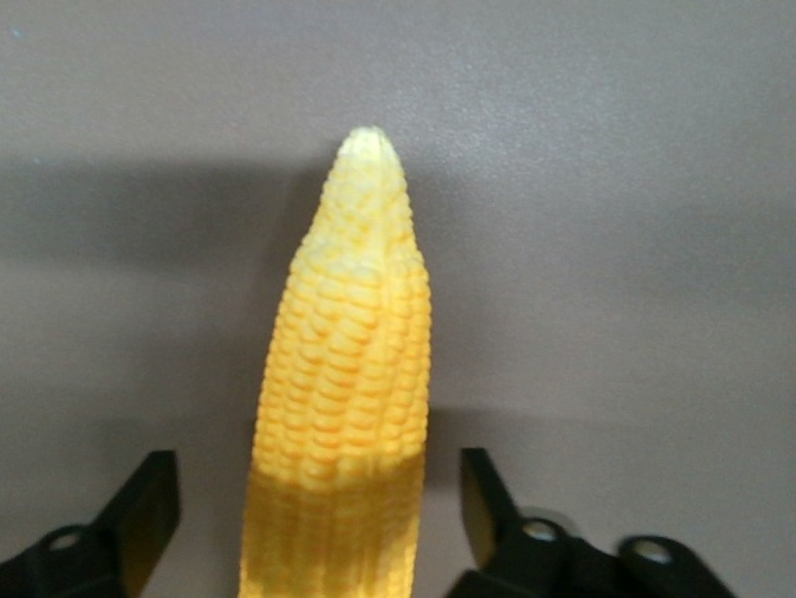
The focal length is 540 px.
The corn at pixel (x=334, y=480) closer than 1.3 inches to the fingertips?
No.

